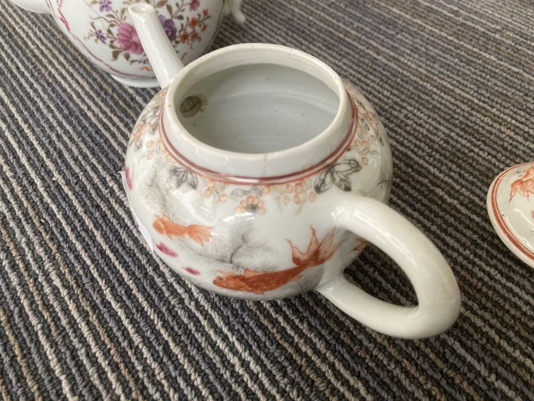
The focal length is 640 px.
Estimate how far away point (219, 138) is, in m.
0.298
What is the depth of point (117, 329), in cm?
30.5
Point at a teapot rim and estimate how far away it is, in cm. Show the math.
Location: (258, 159)
Endpoints: (162, 119), (351, 112)
Apparent span = sqrt((351 - 162)^2 + (119 - 112)^2) = 189 px
Physical span ≈ 6.9 cm
Distance = focal length * physical span / apparent span = 640 * 6.9 / 189 = 23.4 cm
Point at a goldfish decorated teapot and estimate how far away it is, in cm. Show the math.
Location: (272, 182)
Endpoints: (131, 14), (448, 324)
Apparent span = sqrt((448 - 131)^2 + (324 - 14)^2) = 443 px
Physical span ≈ 16.9 cm
Distance = focal length * physical span / apparent span = 640 * 16.9 / 443 = 24.4 cm
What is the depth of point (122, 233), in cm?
34.0
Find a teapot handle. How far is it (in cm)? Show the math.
Location: (410, 263)
Endpoints: (345, 197), (435, 334)
Apparent span = sqrt((435 - 345)^2 + (334 - 197)^2) = 164 px
Physical span ≈ 5.7 cm
Distance = focal length * physical span / apparent span = 640 * 5.7 / 164 = 22.2 cm
